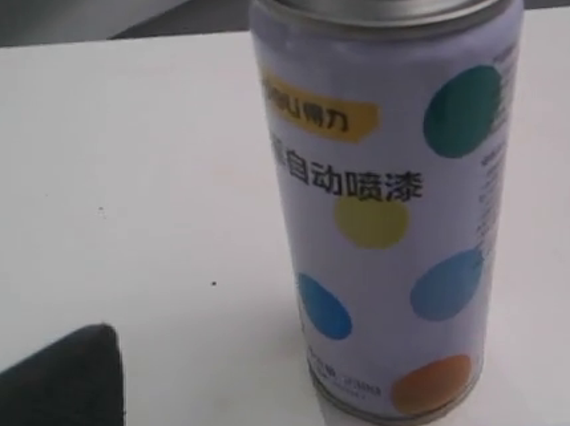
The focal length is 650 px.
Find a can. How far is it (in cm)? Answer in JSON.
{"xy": [383, 185], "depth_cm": 13.9}
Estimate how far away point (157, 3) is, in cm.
63.3
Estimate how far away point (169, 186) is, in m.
0.298
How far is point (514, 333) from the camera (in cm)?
23.2
